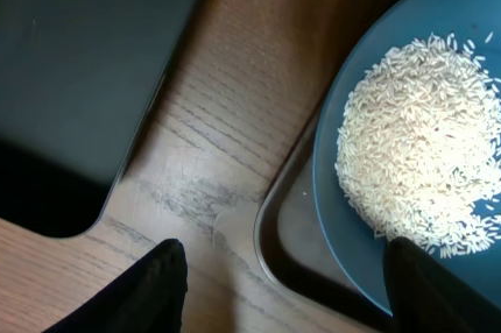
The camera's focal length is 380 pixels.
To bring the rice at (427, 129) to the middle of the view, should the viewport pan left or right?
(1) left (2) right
2
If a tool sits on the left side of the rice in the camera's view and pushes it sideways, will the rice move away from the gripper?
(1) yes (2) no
1
